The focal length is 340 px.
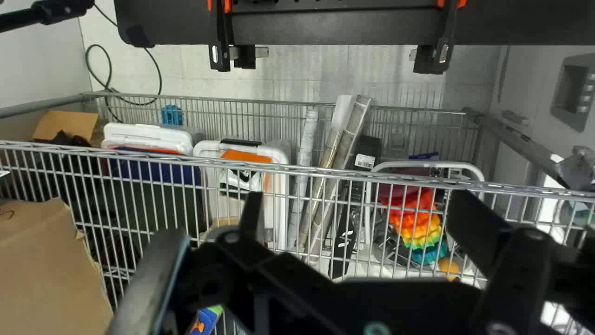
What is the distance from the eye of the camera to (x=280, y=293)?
0.087 meters

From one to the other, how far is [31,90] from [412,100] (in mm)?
1211

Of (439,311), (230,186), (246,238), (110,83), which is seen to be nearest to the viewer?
(439,311)

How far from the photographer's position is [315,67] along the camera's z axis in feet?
3.643

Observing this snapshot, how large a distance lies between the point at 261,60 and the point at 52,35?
2.330 feet

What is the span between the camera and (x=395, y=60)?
105.2 cm

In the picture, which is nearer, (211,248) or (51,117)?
(211,248)

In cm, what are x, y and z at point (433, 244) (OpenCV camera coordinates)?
(33.3, 18.6, 84.0)

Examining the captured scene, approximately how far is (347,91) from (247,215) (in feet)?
3.366

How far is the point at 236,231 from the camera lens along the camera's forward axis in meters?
0.120

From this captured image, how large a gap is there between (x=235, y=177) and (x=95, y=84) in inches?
31.70

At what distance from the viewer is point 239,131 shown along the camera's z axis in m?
1.220

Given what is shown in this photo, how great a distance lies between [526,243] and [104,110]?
1500 mm

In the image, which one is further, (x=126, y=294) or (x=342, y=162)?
(x=342, y=162)

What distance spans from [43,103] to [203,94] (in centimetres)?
49.2

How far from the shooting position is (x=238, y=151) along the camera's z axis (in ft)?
3.132

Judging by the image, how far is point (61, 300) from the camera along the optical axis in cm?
61.4

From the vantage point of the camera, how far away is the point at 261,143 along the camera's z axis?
39.03 inches

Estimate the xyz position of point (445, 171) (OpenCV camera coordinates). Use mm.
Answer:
(392, 7, 908)

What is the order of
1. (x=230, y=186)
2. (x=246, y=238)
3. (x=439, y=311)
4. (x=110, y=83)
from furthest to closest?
(x=110, y=83), (x=230, y=186), (x=246, y=238), (x=439, y=311)

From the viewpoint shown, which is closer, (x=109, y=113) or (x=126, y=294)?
(x=126, y=294)

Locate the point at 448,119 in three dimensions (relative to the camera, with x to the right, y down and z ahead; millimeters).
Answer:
(466, -154, 1060)

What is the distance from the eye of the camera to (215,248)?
0.115m
